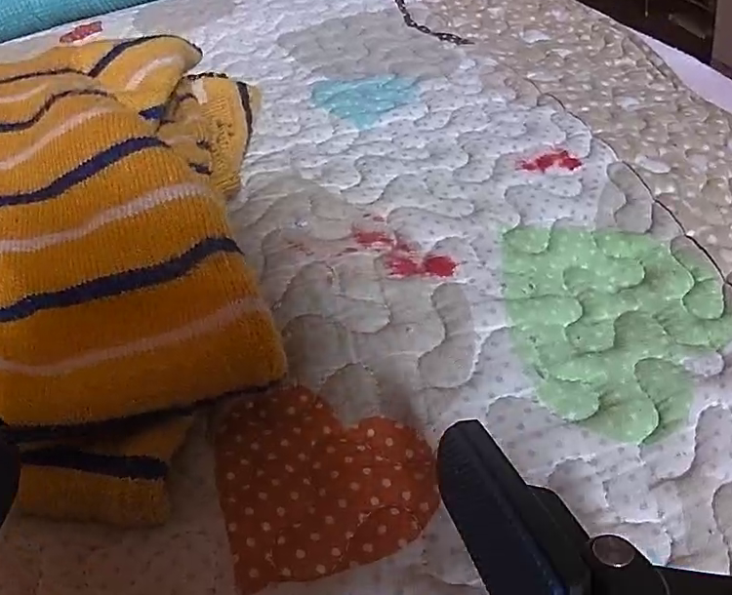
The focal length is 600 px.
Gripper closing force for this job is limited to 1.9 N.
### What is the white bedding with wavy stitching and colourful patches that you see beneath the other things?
It is a quilted bed cover.

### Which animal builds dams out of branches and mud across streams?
The beaver

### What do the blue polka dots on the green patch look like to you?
The green patch's dots are pale, not blue.

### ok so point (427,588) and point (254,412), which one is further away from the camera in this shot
Point (254,412)

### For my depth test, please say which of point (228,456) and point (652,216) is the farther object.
Point (652,216)

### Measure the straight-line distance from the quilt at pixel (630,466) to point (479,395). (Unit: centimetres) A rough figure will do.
4 cm

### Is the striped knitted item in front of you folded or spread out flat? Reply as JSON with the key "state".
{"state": "folded"}

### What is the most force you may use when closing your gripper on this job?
1.9 N

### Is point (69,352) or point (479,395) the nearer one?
Point (69,352)

